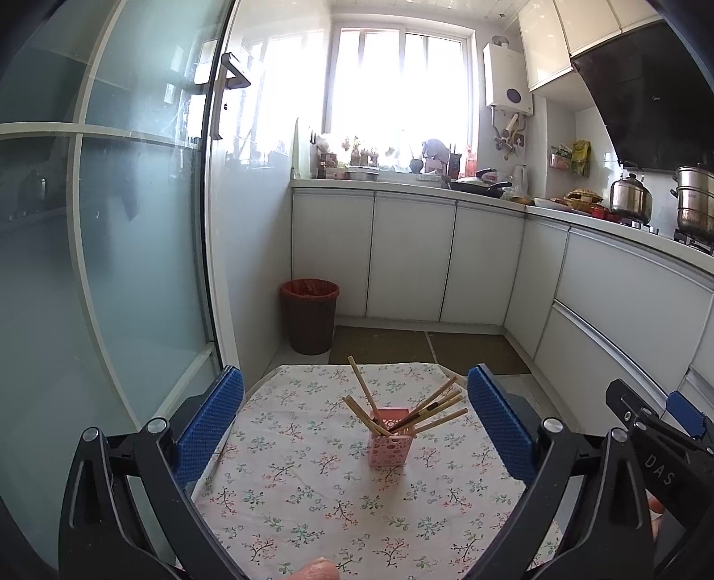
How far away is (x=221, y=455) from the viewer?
1.369ft

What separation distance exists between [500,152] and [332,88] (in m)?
1.283

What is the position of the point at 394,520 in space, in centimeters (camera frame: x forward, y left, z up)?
(33.0, -6.0, -37.3)

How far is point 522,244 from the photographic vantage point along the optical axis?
1.248m

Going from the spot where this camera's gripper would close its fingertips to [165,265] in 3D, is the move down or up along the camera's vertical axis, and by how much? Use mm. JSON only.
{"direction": "up", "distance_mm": 74}

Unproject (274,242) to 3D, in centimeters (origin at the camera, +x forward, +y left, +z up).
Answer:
(110.3, 34.6, 20.7)

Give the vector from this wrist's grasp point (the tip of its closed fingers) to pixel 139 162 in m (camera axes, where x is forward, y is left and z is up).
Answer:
(0.096, 0.264, 0.192)

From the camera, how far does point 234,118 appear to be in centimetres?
58.7

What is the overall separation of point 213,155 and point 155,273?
0.229 m

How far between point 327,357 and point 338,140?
4.575 feet

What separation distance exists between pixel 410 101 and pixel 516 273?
1.378m

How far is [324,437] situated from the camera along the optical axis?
0.507 metres

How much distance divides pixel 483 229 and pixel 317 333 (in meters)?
0.949

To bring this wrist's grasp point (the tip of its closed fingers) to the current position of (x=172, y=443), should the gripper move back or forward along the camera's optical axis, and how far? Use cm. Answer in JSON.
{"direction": "back", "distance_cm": 7.2}

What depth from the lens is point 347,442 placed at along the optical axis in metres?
0.500

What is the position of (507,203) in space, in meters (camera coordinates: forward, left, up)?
(1.182, -0.752, 0.445)

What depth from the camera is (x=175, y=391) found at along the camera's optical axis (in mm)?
339

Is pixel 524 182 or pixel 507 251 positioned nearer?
pixel 507 251

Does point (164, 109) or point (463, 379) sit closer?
point (164, 109)

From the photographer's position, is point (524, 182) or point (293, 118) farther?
point (524, 182)

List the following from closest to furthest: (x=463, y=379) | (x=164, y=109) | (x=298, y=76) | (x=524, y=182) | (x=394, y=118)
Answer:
(x=164, y=109) → (x=463, y=379) → (x=298, y=76) → (x=524, y=182) → (x=394, y=118)

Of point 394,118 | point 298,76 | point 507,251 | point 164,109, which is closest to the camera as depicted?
point 164,109

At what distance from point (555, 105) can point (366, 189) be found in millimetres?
1469

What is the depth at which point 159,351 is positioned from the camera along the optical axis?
0.316 meters

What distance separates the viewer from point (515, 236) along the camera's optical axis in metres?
1.245

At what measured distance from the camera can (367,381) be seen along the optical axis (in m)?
0.678

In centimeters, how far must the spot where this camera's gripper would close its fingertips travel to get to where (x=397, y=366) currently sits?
63.8
